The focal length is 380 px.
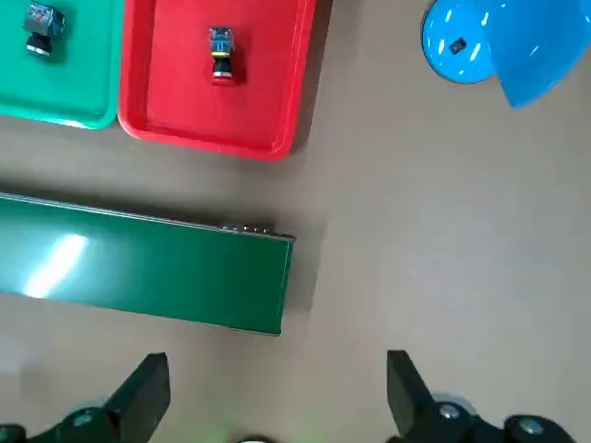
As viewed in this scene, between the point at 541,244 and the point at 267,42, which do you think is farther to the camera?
the point at 541,244

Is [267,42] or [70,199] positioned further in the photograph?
[70,199]

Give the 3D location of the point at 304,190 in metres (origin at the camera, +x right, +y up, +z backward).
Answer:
(0.015, 0.050, -0.606)

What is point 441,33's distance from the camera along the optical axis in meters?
0.546

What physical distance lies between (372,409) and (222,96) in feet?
2.005

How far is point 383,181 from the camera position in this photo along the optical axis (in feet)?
1.975

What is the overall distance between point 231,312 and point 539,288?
0.526 metres

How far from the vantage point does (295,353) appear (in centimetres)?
66.7

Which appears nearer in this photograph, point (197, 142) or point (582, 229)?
point (197, 142)

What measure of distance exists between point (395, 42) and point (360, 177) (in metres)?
0.207

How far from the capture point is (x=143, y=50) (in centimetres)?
55.2

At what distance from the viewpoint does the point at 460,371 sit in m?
0.672

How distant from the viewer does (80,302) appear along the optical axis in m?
0.575

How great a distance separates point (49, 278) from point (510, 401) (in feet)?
2.695

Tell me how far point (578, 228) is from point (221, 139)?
0.606m

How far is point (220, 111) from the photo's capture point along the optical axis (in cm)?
57.7

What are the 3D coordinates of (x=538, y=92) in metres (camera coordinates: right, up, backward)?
(0.190, 0.101, -0.288)

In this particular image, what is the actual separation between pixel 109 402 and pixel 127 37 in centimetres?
55.7

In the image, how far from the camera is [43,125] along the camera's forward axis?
23.17 inches

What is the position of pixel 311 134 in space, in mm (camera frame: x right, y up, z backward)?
(25, 136, -587)

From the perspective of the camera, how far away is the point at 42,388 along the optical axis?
0.684 m
